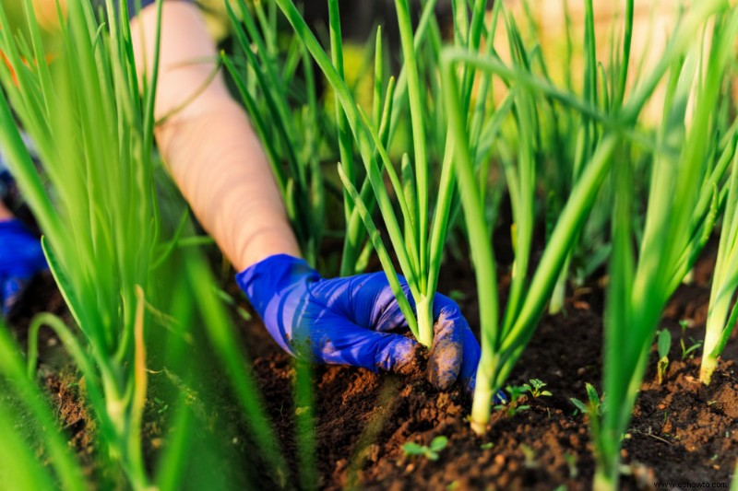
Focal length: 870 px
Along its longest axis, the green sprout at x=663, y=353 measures 39 millimeters.
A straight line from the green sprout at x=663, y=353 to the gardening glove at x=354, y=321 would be 224 millimeters long.
